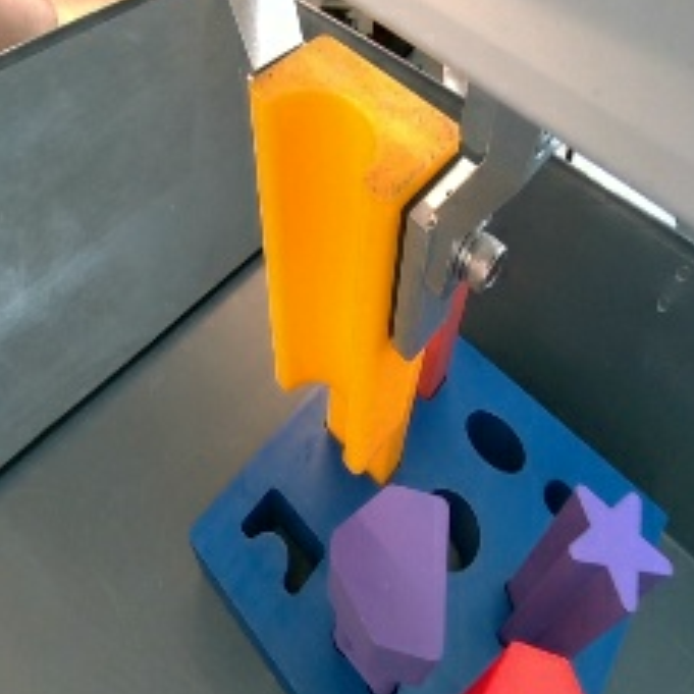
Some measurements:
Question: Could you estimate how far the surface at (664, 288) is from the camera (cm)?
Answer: 33.4 cm.

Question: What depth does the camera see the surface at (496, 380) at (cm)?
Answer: 37.4 cm.

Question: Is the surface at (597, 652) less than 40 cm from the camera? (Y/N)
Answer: Y.

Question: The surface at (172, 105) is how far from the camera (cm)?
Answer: 44.9 cm.

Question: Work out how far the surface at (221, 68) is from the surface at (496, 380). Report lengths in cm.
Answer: 35.2 cm.

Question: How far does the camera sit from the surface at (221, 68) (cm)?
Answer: 47.9 cm.

